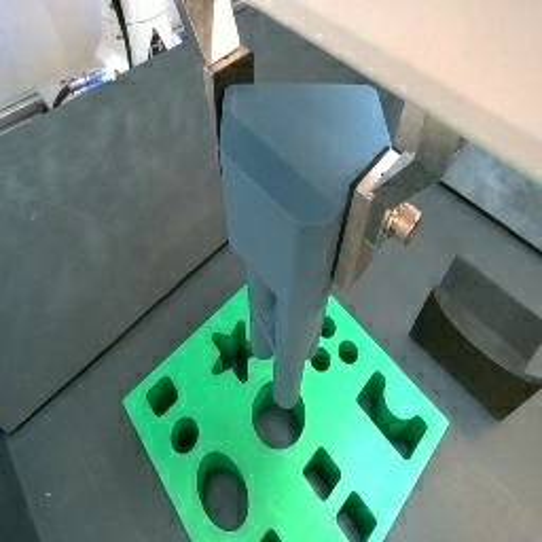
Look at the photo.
The surface at <488, 212> appears at a camera distance of 0.519 m.
The z-distance from the camera to the surface at <142, 39> is 0.496 m.
Relative to the camera, the surface at <439, 344> sits at a depth of 0.387 m.
The distance from the camera to the surface at <295, 178> is 0.132 m.
The image puts the surface at <138, 109> at a depth of 0.377 m.
From the lens, the surface at <443, 468> is about 0.345 m away.
